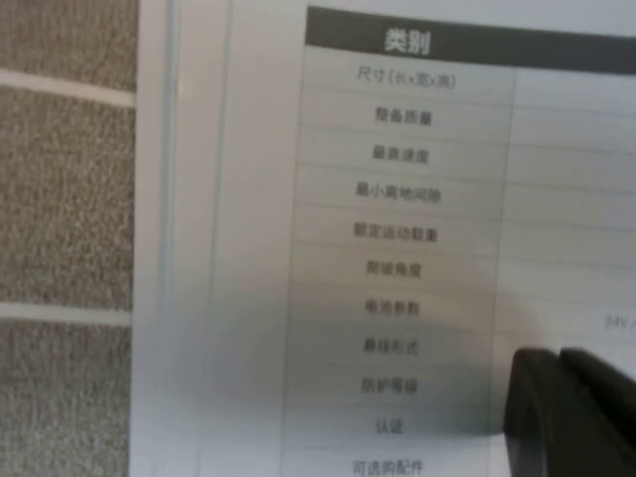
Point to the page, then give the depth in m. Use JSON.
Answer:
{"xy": [417, 238], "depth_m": 0.129}

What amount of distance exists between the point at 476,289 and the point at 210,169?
63mm

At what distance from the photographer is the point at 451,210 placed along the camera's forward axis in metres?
0.131

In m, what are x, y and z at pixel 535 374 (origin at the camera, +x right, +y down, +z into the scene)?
(0.036, 0.021, 0.100)

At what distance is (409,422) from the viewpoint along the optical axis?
0.423 feet

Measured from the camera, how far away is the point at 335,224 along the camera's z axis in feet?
0.416

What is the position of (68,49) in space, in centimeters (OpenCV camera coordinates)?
(-4.8, -3.8, 11.8)

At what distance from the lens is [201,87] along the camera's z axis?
0.401 feet

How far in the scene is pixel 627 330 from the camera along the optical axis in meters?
0.136

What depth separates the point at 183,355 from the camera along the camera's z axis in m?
0.121

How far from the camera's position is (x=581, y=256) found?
0.441 feet

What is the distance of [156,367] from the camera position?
0.393ft

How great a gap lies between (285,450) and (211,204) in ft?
0.175

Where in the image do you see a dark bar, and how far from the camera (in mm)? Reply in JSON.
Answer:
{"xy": [468, 45], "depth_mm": 131}

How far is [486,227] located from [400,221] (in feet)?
0.063

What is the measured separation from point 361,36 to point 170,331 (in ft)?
0.240
